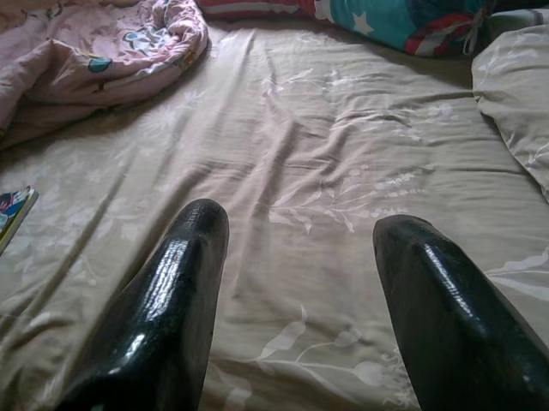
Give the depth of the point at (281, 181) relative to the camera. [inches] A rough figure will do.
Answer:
20 inches
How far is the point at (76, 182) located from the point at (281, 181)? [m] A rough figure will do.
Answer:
0.34 metres
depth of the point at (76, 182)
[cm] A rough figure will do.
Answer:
57 centimetres
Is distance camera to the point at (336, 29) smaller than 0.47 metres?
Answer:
No
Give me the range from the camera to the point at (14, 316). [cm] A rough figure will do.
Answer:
40 centimetres
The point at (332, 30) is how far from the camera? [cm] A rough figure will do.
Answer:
86 centimetres
